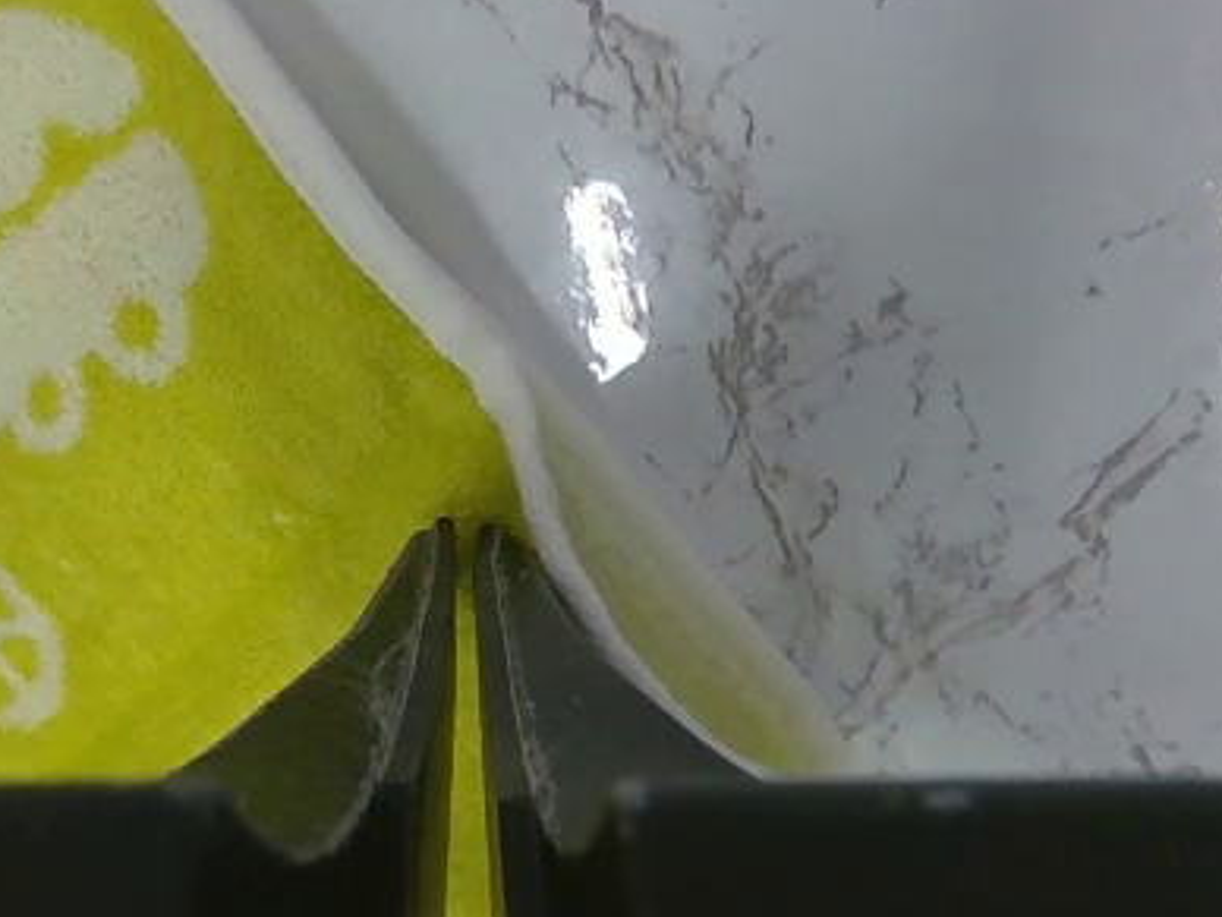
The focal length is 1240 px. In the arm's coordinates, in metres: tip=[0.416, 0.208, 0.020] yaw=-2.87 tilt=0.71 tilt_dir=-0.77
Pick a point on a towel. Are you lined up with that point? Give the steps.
Towel: at (33, 389)
Spot straight below the gripper: (463, 562)
Offset right in the picture ≈ -0.064 m
Offset up in the picture ≈ 0.016 m
Picture right, in the arm's axes = (cos(yaw), sin(yaw)) = (cos(-2.87), sin(-2.87)) = (-0.963, -0.268)
Picture up, in the arm's axes = (-sin(yaw), cos(yaw)) = (0.268, -0.963)
Move = offset right × picture right + offset up × picture up = -0.064 × (-0.963, -0.268) + 0.016 × (0.268, -0.963) = (0.066, 0.002) m
New position = tip + move = (0.416, 0.208) + (0.066, 0.002) = (0.482, 0.210) m
Distance to move = √(0.066² + 0.002²) = 0.066 m
Lined up (within 0.02 m)? 0.066 ≥ 0.02, so no
